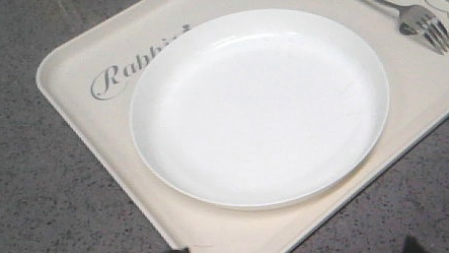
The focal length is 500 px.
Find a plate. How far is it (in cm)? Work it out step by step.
Position in the image: (263, 105)
Endpoints: (130, 108), (387, 108)
Span in the image = 387 - 130 = 257 px
Physical span ≈ 18.2 cm
Distance from the camera = focal length * physical span / span in the image = 500 * 18.2 / 257 = 35.4 cm
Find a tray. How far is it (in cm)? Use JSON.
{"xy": [87, 76], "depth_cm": 40.3}
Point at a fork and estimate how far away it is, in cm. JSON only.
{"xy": [416, 20], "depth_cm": 40.9}
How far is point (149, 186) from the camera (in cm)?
33.8
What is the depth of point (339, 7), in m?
0.43
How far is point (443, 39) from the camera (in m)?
0.40
